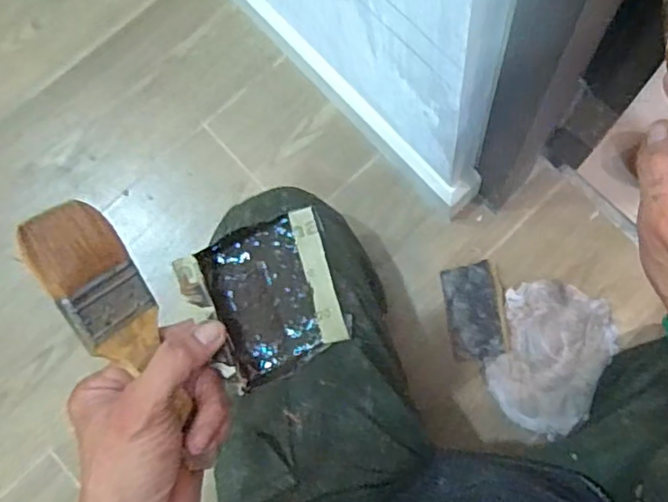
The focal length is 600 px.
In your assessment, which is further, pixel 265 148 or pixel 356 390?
pixel 265 148

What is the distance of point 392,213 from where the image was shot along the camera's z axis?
0.804 meters

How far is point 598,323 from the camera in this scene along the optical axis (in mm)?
707

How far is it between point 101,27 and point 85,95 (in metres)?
0.108

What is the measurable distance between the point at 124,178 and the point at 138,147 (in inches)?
1.83

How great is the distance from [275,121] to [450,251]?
0.300 meters

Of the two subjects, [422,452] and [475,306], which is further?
[475,306]

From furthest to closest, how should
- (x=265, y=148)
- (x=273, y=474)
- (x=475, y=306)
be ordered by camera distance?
(x=265, y=148), (x=475, y=306), (x=273, y=474)

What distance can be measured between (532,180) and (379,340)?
1.094ft

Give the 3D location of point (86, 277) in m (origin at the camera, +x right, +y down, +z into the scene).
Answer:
(-0.124, 0.013, 0.336)

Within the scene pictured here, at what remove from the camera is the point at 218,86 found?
0.858 m

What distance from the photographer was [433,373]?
0.753 m

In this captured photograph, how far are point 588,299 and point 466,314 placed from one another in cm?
15.5

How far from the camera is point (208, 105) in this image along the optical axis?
0.856 metres

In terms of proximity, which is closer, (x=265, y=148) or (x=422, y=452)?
(x=422, y=452)

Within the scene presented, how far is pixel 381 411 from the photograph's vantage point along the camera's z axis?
54.0cm

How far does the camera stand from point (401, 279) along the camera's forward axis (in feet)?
2.569

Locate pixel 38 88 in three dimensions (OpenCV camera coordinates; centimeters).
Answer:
(-41.3, -23.7, 92.6)

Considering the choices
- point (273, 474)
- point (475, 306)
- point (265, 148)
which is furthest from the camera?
point (265, 148)

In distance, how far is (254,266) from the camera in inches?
15.16

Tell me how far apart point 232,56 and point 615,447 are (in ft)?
2.272

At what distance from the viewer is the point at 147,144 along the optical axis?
87.0cm

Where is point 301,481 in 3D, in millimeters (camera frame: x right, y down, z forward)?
(-21, 182, 496)
